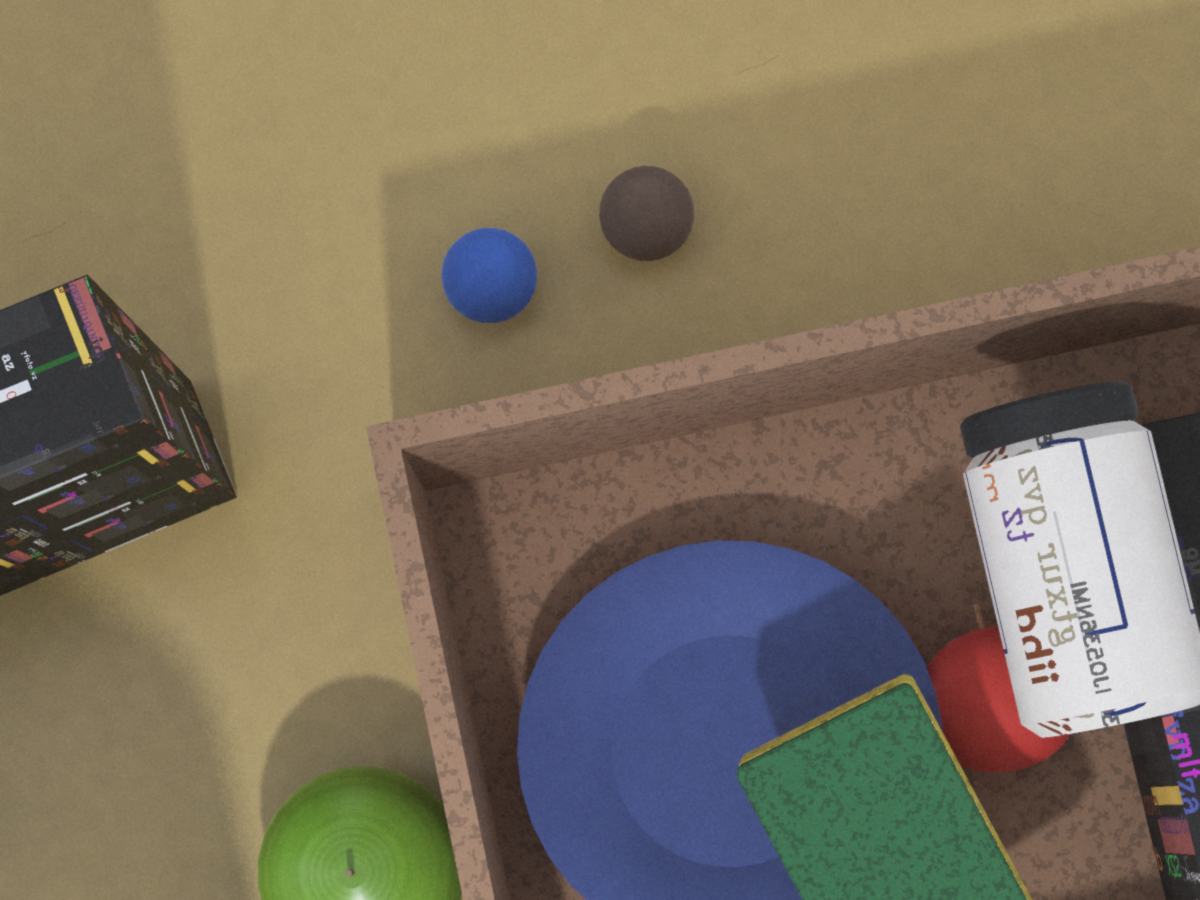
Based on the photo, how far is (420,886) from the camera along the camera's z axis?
0.902 meters

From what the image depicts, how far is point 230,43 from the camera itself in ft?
3.358

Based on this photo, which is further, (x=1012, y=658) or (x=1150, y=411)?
(x=1150, y=411)

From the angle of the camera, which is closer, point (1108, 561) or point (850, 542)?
point (1108, 561)

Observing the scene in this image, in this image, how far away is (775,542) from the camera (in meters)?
0.986

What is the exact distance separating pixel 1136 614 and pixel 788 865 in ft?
0.517

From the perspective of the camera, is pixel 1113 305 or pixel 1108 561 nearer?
pixel 1108 561

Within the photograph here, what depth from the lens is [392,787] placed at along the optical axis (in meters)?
0.917

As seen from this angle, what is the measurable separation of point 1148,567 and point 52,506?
1.306ft

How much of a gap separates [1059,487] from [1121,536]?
1.11 inches

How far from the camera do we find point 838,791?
2.862 ft

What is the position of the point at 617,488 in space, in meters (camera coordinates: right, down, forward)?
(0.007, 0.016, 0.990)

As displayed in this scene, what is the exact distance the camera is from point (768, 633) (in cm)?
95.6

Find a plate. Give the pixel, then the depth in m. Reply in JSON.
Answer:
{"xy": [688, 711], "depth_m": 0.948}

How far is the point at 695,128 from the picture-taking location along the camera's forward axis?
40.03 inches

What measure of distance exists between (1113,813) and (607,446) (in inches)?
10.06

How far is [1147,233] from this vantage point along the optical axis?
100.9cm

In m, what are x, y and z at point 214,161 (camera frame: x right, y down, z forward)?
(-0.165, -0.124, 1.016)
